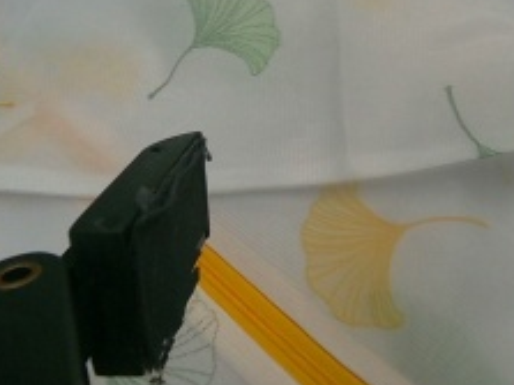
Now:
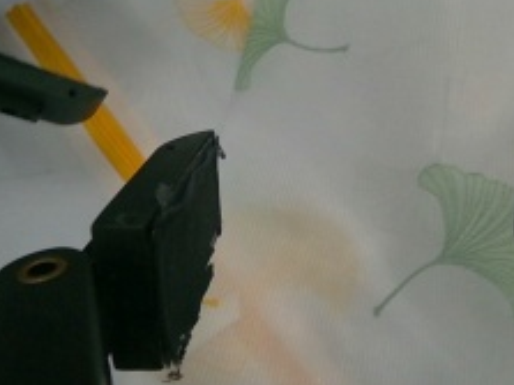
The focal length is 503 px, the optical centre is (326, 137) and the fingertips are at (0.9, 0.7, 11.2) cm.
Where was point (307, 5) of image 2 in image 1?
out of view
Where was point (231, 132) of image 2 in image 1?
[41, 4]
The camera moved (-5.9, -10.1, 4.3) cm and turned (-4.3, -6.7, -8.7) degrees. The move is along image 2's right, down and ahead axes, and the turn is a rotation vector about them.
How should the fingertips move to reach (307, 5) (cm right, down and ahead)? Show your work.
Match in image 1: out of view, so can't triangulate
Depth by eye: about 22.7 cm
Right of the camera = (x - centre x) * depth / focal length = (307 - 326) * 22.7 / 503 = -0.9 cm
Down from the camera = (y - centre y) * depth / focal length = (5 - 137) * 22.7 / 503 = -6.0 cm
From the fingertips = (right, down, depth) - fingertips = (-0.9, -6.0, 22.7) - (0.9, 0.7, 11.2) = (-1.8, -6.7, 11.5) cm
Between the fingers? no
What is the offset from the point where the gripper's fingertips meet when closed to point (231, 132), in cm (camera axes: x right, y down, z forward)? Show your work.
Match in image 1: (41, 4)
Lens distortion: small
Without the rotation = (41, 4) rotated by (4.3, 6.7, 8.7) degrees = (133, -65)
Disparity in y = -65 - 132 = -197 px
Pixels from centre = -65 - 137 = -202 px
Depth = (focal length * move down - pixels from centre * move ahead) / disparity = (503 * (-10.1) - (-202) * 4.3) / (-197) = (-5080.3 - (-868.6)) / (-197) = -4211.7 / (-197) = 21.4 cm
Right of the camera = (x - centre x) * depth / focal length = (231 - 326) * 21.4 / 503 = -4.0 cm
Down from the camera = (y - centre y) * depth / focal length = (132 - 137) * 21.4 / 503 = -0.2 cm
From the fingertips = (right, down, depth) - fingertips = (-4.0, -0.2, 21.4) - (0.9, 0.7, 11.2) = (-4.9, -0.9, 10.2) cm
Between the fingers? no
